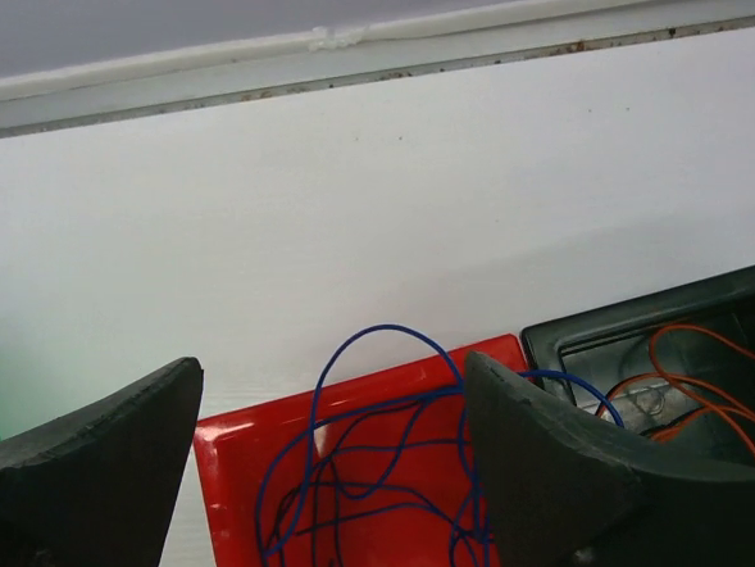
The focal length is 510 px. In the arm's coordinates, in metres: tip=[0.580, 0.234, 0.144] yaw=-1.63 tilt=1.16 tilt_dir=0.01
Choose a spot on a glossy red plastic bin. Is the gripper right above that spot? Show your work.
Glossy red plastic bin: pixel (395, 550)
Going straight down, the gripper lands at: (348, 378)
Offset right in the picture ≈ 0.007 m
Offset up in the picture ≈ -0.070 m
Picture right, in the arm's axes = (cos(yaw), sin(yaw)) = (cos(-1.63), sin(-1.63)) = (-0.059, -0.998)
Picture up, in the arm's axes = (-sin(yaw), cos(yaw)) = (0.998, -0.059)
Move = offset right × picture right + offset up × picture up = 0.007 × (-0.059, -0.998) + (-0.070) × (0.998, -0.059) = (-0.070, -0.003) m
Target = tip + move = (0.580, 0.234) + (-0.070, -0.003) = (0.510, 0.231) m
Length of the move = √((-0.070)² + (-0.003)²) = 0.070 m
Lined up (within 0.02 m)? 0.070 ≥ 0.02, so no
